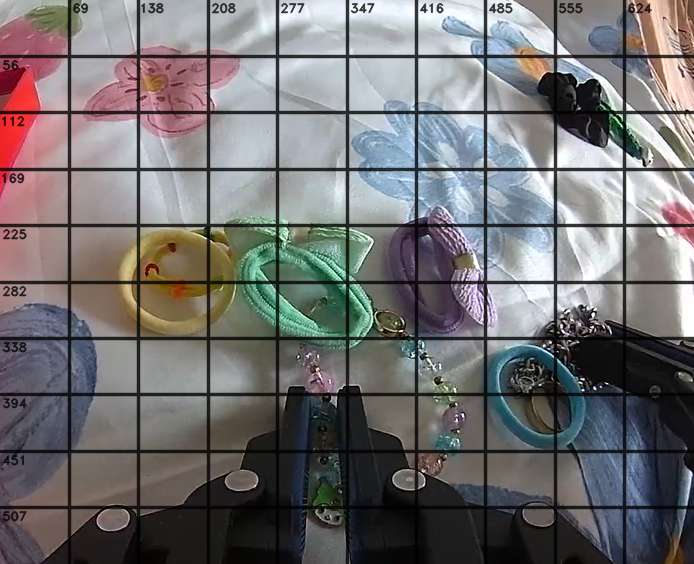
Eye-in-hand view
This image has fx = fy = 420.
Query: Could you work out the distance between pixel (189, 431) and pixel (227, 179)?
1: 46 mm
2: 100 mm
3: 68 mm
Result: 2
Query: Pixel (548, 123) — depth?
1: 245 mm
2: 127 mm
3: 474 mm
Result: 1
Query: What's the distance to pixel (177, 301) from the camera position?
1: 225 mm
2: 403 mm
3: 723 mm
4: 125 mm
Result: 4
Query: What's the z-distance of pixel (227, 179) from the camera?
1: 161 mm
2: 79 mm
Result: 1
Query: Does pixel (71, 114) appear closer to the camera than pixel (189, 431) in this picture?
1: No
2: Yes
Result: 1
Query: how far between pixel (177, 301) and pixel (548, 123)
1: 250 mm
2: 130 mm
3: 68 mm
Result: 1
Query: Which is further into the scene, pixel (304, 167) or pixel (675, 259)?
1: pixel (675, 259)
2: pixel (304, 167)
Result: 1
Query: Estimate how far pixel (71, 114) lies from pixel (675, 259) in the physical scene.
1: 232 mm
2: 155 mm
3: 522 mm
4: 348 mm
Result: 4
